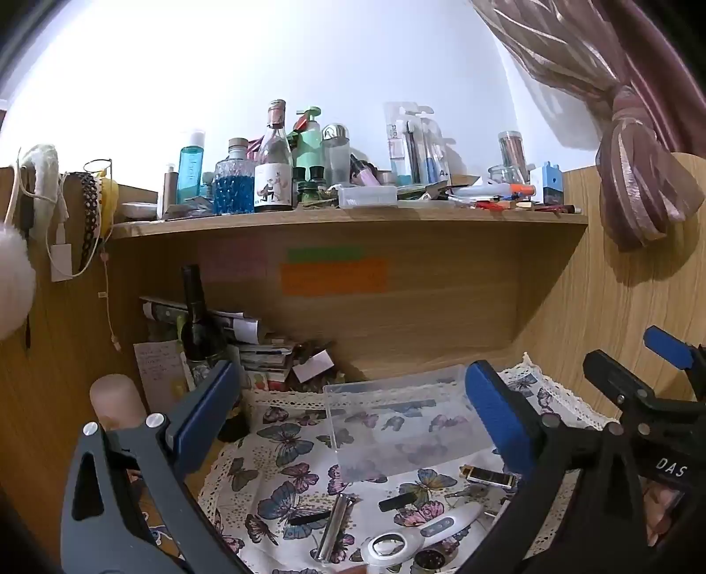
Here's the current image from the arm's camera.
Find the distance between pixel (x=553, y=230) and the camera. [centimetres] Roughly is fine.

41

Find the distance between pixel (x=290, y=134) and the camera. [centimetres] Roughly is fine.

38

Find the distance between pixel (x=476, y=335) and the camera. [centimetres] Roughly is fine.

56

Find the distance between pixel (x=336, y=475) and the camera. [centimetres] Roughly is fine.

30

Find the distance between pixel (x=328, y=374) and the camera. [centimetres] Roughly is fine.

49

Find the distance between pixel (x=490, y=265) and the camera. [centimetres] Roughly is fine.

54

